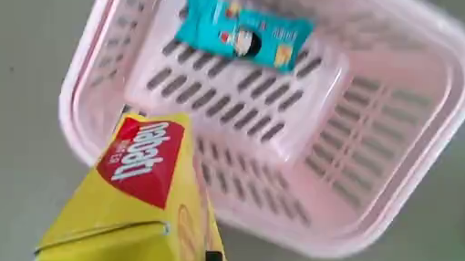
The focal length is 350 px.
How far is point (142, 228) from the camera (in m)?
0.08
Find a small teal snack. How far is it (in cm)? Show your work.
Pixel: (218, 26)
Edge pixels: (186, 16), (301, 48)
Span in the image = √((301 - 186)² + (48 - 16)²) = 119 px
True span ≈ 11.9 cm
Depth = focal length · true span / span in the image = 350 · 11.9 / 119 = 35.0 cm
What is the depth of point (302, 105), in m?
0.41
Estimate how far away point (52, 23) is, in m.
0.36
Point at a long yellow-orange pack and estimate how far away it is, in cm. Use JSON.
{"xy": [120, 256], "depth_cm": 8.4}
